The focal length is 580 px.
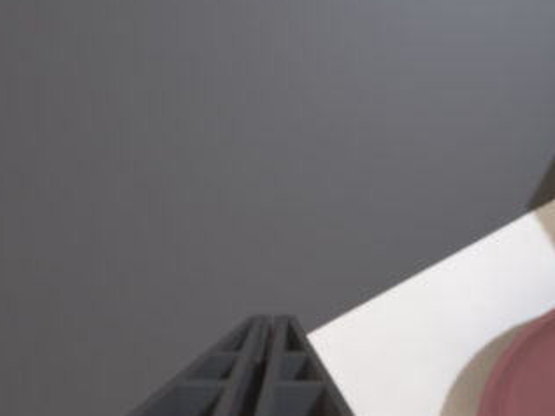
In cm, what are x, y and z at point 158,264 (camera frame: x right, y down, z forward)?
(-4.3, 2.1, 21.5)

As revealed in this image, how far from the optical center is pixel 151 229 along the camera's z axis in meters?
0.213

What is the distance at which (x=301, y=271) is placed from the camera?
0.701 ft

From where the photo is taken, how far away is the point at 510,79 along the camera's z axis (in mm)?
202

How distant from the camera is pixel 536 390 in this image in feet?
0.697

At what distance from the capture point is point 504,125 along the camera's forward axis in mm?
204

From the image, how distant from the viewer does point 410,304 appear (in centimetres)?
21.4

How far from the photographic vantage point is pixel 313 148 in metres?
0.207

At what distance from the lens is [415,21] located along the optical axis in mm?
200

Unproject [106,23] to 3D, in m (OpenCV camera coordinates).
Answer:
(-0.057, -0.062, 0.204)

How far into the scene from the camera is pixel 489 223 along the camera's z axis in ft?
0.685
